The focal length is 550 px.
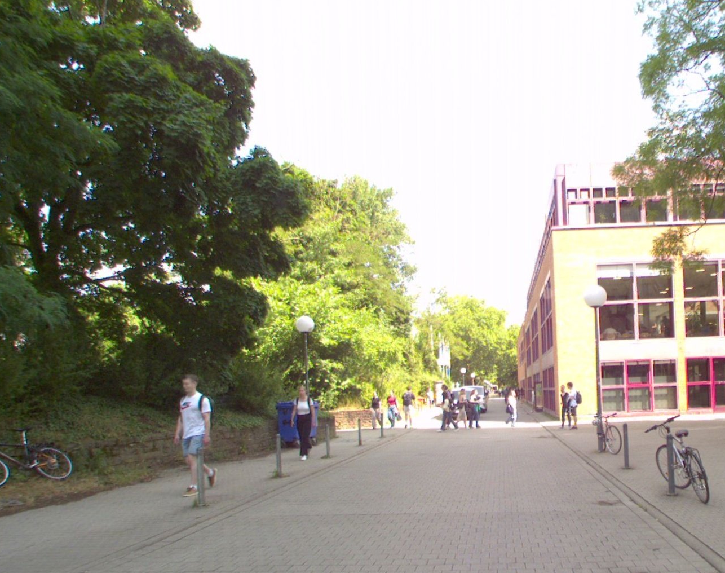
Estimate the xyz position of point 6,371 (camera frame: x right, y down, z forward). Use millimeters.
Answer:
(-5451, 1461, 10292)

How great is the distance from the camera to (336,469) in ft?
37.5

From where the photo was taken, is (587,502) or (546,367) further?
(546,367)

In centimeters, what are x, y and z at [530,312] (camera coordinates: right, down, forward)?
(1455, 196, 4584)

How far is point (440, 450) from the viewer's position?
14230mm

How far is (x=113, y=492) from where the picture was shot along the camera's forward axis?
971 centimetres

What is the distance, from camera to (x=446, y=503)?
23.4 feet

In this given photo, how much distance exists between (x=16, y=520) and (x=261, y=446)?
8.28 m

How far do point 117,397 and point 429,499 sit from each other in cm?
896

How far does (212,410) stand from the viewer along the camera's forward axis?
9.46m

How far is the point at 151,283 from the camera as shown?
18.0 m

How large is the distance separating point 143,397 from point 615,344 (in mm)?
19526

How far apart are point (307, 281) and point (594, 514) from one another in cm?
2569

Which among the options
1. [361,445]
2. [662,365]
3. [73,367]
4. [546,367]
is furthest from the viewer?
[546,367]

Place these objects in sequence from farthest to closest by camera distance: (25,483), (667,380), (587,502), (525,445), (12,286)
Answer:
(667,380) > (525,445) > (25,483) > (12,286) > (587,502)

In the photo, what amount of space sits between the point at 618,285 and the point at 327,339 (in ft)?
55.8

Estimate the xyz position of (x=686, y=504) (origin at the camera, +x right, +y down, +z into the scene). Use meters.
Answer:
(3.97, 2.60, 5.75)

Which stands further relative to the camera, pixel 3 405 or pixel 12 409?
pixel 12 409

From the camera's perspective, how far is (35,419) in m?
11.7

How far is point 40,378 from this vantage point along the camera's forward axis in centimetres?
1159

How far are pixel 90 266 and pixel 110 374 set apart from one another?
6726 millimetres

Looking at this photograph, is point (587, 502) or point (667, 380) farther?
point (667, 380)

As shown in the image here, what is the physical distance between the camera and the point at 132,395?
13.8 metres
